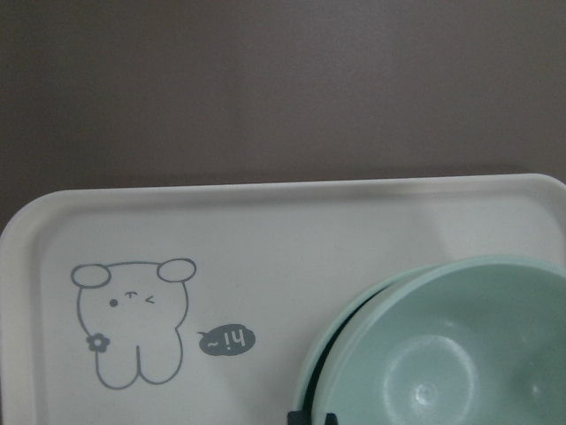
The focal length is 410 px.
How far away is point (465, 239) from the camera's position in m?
0.229

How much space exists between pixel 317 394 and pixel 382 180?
111mm

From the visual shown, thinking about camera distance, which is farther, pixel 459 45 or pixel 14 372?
pixel 459 45

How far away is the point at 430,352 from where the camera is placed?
0.201m

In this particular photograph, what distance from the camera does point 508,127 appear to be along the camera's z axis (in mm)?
235

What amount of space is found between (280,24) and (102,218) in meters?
0.134

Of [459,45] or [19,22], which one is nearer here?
[19,22]

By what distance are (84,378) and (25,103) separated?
0.135 m

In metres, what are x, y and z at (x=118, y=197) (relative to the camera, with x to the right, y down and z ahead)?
(-0.079, -0.009, 0.198)

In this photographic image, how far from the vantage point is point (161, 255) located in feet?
0.669

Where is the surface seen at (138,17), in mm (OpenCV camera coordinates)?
(-72, -98, 204)

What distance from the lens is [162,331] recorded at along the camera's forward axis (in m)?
0.204

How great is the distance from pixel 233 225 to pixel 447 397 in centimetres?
13.6

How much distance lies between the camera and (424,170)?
0.227m

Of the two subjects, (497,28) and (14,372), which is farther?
(497,28)

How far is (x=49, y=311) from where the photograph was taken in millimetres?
195

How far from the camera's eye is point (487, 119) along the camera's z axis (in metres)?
0.233

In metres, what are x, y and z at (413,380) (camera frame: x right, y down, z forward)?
(0.063, 0.080, 0.200)

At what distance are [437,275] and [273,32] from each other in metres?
0.146

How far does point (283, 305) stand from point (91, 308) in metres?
0.094

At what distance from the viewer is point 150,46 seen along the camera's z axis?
205 mm
